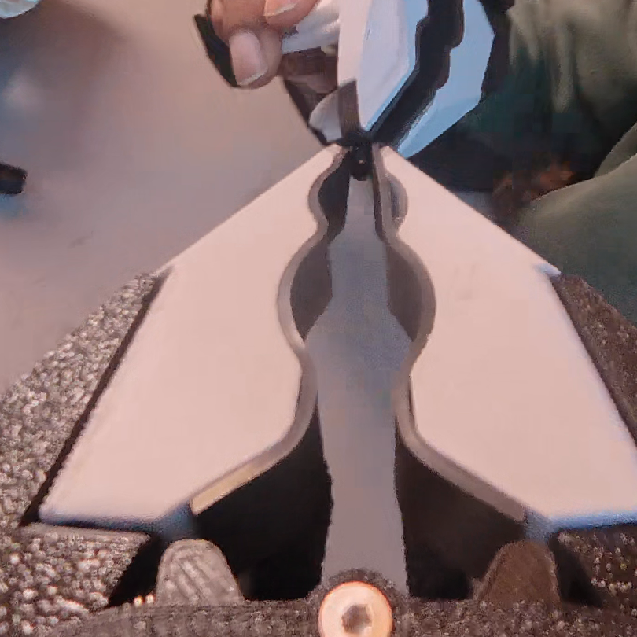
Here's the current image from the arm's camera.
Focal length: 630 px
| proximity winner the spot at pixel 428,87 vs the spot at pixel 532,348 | The spot at pixel 532,348. |
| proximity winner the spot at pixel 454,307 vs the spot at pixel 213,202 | The spot at pixel 454,307. |
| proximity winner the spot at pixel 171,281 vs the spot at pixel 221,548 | The spot at pixel 221,548. |
